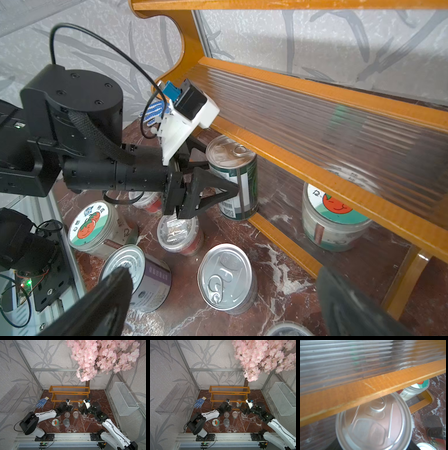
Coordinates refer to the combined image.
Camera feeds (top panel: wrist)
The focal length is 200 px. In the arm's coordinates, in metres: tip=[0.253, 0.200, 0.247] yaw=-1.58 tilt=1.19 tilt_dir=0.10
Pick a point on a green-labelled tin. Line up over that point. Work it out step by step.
Green-labelled tin: pixel (237, 171)
Where the gripper would land: (271, 321)
Offset right in the image ~ -0.012 m
Offset up in the image ~ 0.146 m
Image right, in the arm's axes = (cos(yaw), sin(yaw)) = (cos(-1.58), sin(-1.58)) = (-0.009, -1.000)
Image up, in the arm's axes = (-sin(yaw), cos(yaw)) = (1.000, -0.009)
Move = offset right * image right + offset up * image up = -0.012 * (-0.009, -1.000) + 0.146 * (1.000, -0.009) = (0.146, 0.011) m
Target = tip + move = (0.253, 0.200) + (0.146, 0.011) = (0.399, 0.211) m
Length of the move = sqrt(0.146**2 + 0.011**2) = 0.146 m
Lined up to begin with (within 0.02 m)? 0.146 >= 0.02, so no
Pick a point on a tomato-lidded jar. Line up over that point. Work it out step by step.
Tomato-lidded jar: pixel (334, 217)
Where the gripper would land: (271, 321)
Offset right in the image ~ 0.094 m
Offset up in the image ~ 0.083 m
Image right, in the arm's axes = (cos(yaw), sin(yaw)) = (cos(-1.58), sin(-1.58)) = (-0.009, -1.000)
Image up, in the arm's axes = (-sin(yaw), cos(yaw)) = (1.000, -0.009)
Move = offset right * image right + offset up * image up = 0.094 * (-0.009, -1.000) + 0.083 * (1.000, -0.009) = (0.082, -0.095) m
Target = tip + move = (0.253, 0.200) + (0.082, -0.095) = (0.335, 0.105) m
Length of the move = sqrt(0.082**2 + (-0.095)**2) = 0.125 m
Lined up to begin with (within 0.02 m)? 0.125 >= 0.02, so no
